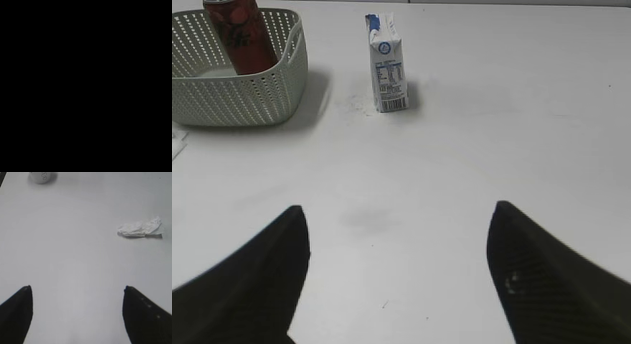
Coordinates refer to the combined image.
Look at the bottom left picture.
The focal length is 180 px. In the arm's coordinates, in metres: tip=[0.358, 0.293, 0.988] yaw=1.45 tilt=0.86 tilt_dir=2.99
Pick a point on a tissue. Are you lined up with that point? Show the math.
Tissue: pixel (140, 228)
Spot straight below the gripper: (70, 332)
Gap right in the picture ≈ 0.157 m
Gap up in the picture ≈ 0.219 m
Picture right, in the arm's axes = (cos(yaw), sin(yaw)) = (cos(1.45), sin(1.45)) = (0.121, 0.993)
Picture up, in the arm's axes = (-sin(yaw), cos(yaw)) = (-0.993, 0.121)
Move = gap right * picture right + gap up * picture up = 0.157 * (0.121, 0.993) + 0.219 * (-0.993, 0.121) = (-0.198, 0.182) m
Goal = tip + move = (0.358, 0.293) + (-0.198, 0.182) = (0.160, 0.475) m
Distance to move = sqrt((-0.198)^2 + 0.182^2) = 0.269 m
Lined up (within 0.02 m)? 0.269 >= 0.02, so no
